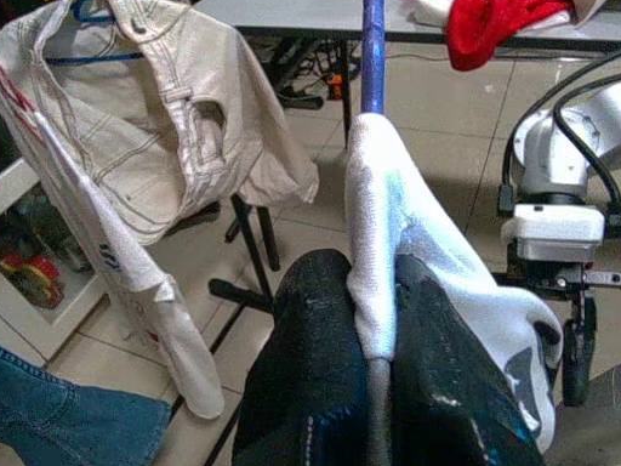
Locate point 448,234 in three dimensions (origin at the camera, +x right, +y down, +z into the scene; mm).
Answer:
(30, 1, 105)

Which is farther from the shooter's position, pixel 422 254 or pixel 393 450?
pixel 422 254

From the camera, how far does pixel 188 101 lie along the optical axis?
0.71m

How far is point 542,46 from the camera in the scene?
2.247ft

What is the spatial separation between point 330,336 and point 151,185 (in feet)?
2.65

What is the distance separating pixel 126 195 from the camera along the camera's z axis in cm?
80.1

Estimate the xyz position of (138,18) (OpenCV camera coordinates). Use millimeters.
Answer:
(-230, -286, 658)

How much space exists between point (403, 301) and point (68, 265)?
141.8 centimetres

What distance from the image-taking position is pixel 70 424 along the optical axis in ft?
1.73

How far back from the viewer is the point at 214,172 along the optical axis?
776 mm

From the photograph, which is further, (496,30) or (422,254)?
(496,30)

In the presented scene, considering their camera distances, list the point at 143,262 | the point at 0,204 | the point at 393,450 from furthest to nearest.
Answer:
the point at 0,204 → the point at 143,262 → the point at 393,450

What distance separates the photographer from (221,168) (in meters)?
0.79

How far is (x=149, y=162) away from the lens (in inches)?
31.61

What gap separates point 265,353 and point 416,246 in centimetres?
4.2

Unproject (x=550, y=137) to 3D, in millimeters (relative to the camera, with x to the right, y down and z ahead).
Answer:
(174, -69, 352)

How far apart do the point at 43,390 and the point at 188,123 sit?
1.320 feet

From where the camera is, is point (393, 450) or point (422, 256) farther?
point (422, 256)

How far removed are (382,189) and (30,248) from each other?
1.35 meters

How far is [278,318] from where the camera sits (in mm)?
76

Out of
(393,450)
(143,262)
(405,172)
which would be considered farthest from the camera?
(143,262)

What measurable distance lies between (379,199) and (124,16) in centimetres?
68.5

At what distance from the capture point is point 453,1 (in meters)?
0.71
